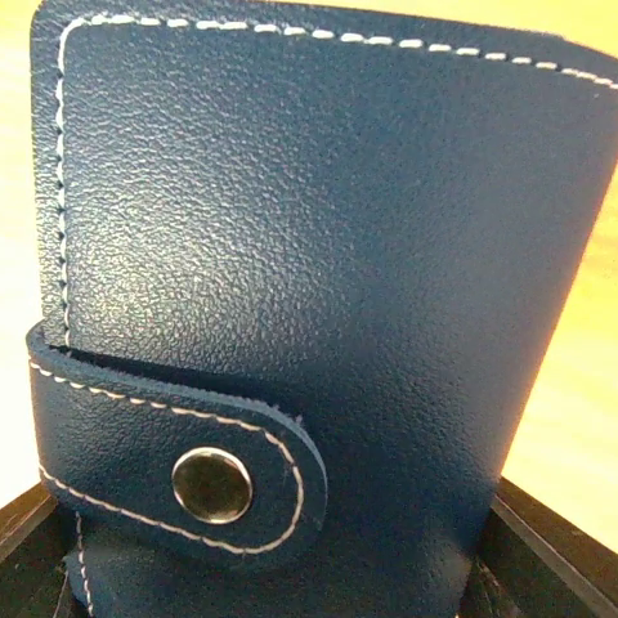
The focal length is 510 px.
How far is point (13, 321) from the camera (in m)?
0.250
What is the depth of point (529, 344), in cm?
6.0
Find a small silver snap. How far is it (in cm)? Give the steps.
Position in the image: (211, 482)
Edges: (183, 455), (242, 514)
Apparent span = √((242 − 183)² + (514 − 455)²) = 83 px
True span ≈ 1.0 cm
Depth = focal length × true span ÷ apparent span = 510 × 1.0 ÷ 83 = 6.1 cm
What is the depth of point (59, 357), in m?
0.064
